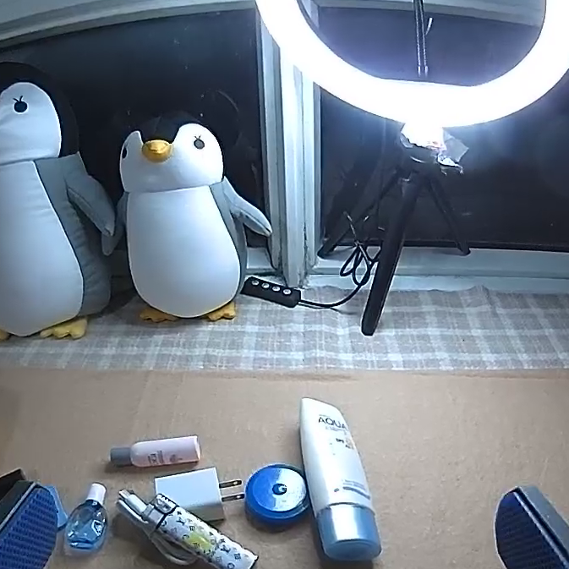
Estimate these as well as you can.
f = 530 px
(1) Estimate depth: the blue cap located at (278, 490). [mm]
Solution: Approximately 368mm.
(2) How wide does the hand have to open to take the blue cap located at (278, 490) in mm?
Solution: 45mm
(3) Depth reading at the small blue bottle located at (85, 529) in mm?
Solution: I'd estimate 345mm.
